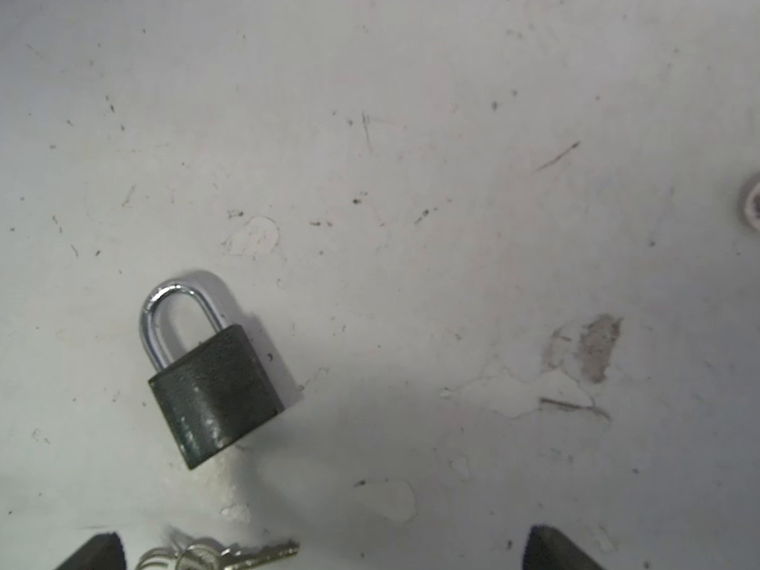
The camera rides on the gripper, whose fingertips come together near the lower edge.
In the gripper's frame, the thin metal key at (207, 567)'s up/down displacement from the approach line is 3.9cm down.
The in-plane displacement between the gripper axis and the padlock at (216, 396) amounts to 2.8cm to the left and 1.2cm up.
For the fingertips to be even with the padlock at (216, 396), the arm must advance 3.7cm.
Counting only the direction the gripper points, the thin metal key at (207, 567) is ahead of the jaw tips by 2.3cm.
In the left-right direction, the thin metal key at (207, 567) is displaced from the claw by 3.4cm to the left.
